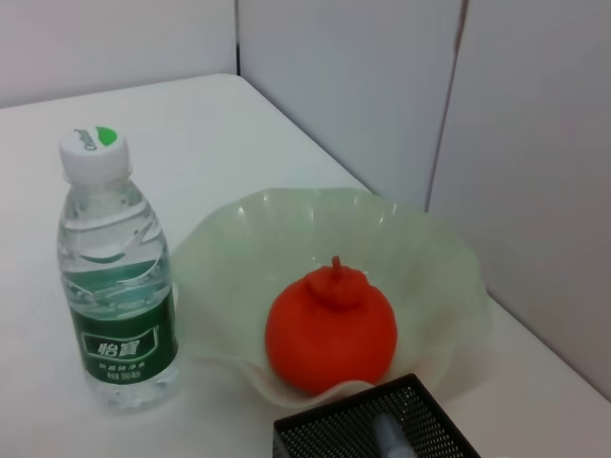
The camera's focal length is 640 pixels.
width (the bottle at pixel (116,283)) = 2.3 inches
